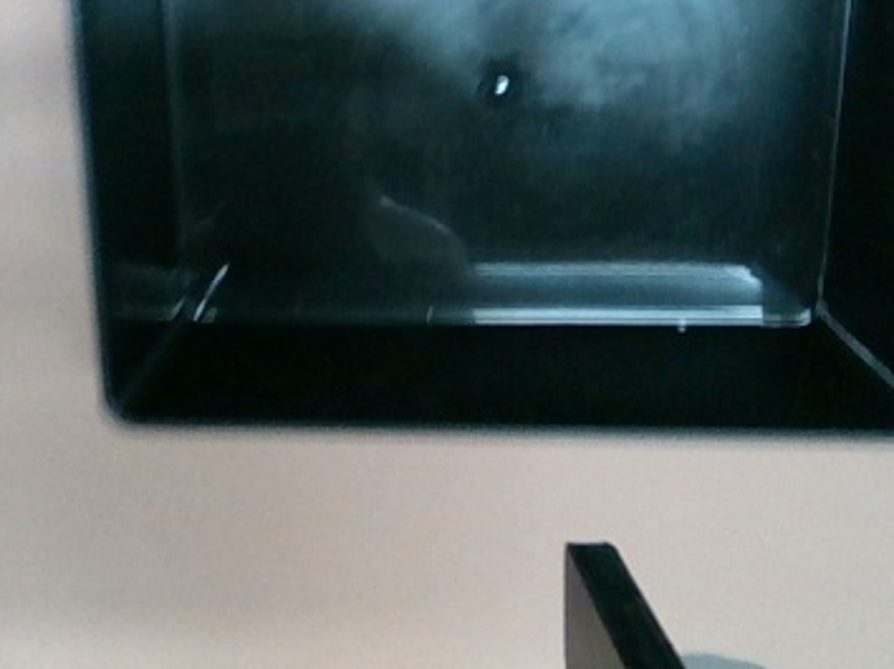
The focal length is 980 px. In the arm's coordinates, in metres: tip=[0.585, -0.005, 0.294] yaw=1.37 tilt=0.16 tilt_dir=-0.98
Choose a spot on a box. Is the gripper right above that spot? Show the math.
Box: pixel (524, 97)
Where the gripper would land: (388, 184)
Offset right in the picture ≈ 0.062 m
Offset up in the picture ≈ 0.042 m
Picture right, in the arm's axes = (cos(yaw), sin(yaw)) = (cos(1.37), sin(1.37)) = (0.199, 0.980)
Picture up, in the arm's axes = (-sin(yaw), cos(yaw)) = (-0.980, 0.199)
Move = offset right * picture right + offset up * picture up = 0.062 * (0.199, 0.980) + 0.042 * (-0.980, 0.199) = (-0.029, 0.069) m
Target = tip + move = (0.585, -0.005) + (-0.029, 0.069) = (0.556, 0.064) m
Distance to move = sqrt((-0.029)^2 + 0.069^2) = 0.075 m
Lined up (within 0.02 m)? 0.075 >= 0.02, so no
